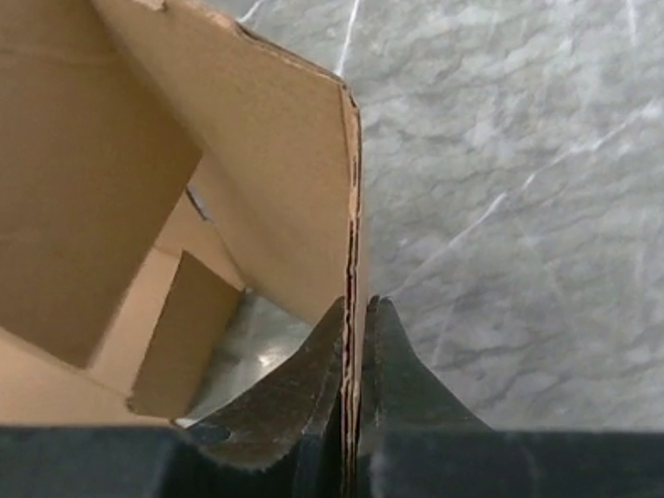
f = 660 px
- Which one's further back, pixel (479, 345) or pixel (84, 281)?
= pixel (479, 345)
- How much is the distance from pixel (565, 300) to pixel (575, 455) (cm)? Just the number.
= 23.4
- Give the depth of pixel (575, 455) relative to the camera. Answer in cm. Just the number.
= 3.3
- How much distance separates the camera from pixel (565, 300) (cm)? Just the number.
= 25.3
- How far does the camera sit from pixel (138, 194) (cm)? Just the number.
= 15.5
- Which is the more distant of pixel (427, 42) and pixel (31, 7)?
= pixel (427, 42)
